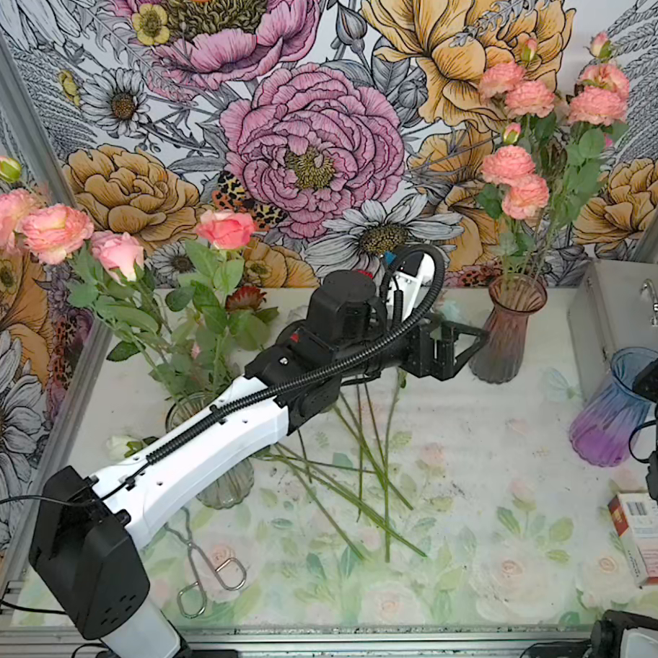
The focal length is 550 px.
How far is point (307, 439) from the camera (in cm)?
100.0
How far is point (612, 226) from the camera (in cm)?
115.2
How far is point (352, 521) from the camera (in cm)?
90.3
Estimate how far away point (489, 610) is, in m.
0.814
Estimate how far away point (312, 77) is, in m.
0.917
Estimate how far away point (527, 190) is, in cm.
81.8
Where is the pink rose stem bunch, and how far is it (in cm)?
(105, 268), 66.6 cm
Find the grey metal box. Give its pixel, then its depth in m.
(608, 310), 0.995 m
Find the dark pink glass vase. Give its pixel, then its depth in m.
(512, 296), 0.982 m
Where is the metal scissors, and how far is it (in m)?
(191, 602), 0.825 m
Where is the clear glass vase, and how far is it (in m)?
(231, 490), 0.902 m
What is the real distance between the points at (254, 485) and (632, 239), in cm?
93.9
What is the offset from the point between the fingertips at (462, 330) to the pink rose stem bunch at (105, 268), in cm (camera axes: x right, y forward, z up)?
-44.2, -4.0, 7.4
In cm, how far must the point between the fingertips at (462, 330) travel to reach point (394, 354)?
12.3
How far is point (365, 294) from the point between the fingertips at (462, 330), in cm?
20.0
